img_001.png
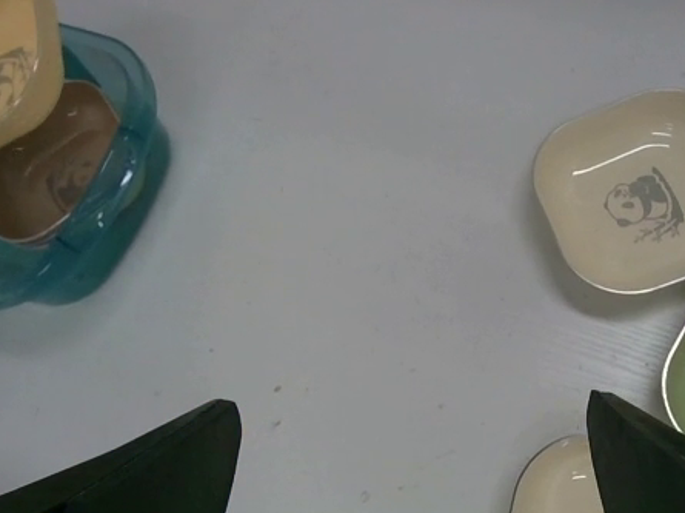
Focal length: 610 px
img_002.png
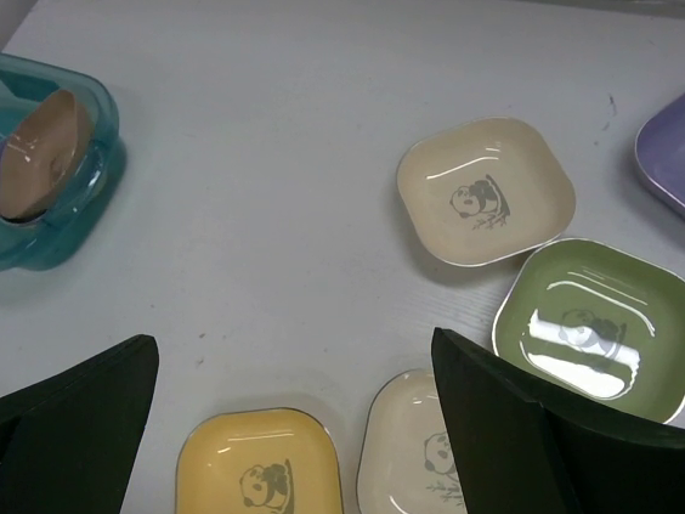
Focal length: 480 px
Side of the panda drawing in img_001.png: right.
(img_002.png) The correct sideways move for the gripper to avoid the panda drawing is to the left.
